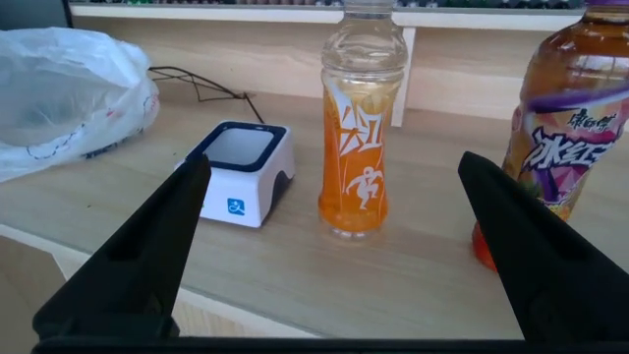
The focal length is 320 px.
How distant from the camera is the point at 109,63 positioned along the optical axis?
552 mm

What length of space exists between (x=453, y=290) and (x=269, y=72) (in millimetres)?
571

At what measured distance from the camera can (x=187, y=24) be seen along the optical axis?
69.0cm

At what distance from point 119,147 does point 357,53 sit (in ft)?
1.412

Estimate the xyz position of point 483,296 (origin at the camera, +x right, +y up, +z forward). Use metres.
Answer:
(0.134, -0.094, 0.253)

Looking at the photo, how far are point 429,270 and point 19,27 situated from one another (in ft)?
2.990

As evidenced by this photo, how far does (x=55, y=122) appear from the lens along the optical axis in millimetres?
563

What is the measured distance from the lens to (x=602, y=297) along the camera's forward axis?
2.58 inches

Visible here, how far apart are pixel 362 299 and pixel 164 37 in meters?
0.739

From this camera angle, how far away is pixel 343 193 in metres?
0.269

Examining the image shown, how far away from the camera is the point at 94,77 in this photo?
0.569 meters

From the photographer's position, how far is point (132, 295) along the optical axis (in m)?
0.067

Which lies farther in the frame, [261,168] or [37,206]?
[37,206]

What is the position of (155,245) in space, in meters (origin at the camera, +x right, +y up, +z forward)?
(-0.038, -0.016, 0.077)

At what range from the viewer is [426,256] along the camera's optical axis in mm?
290

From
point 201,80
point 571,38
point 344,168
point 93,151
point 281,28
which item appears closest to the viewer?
point 571,38

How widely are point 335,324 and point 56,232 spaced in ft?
1.001

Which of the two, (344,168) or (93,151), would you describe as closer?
(344,168)

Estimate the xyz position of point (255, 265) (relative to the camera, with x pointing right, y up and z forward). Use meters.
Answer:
(-0.052, -0.078, 0.286)

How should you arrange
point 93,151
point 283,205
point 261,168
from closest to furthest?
point 261,168 < point 283,205 < point 93,151

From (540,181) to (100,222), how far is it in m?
0.403

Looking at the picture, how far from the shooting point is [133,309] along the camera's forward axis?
0.220 feet

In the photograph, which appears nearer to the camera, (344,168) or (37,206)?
(344,168)
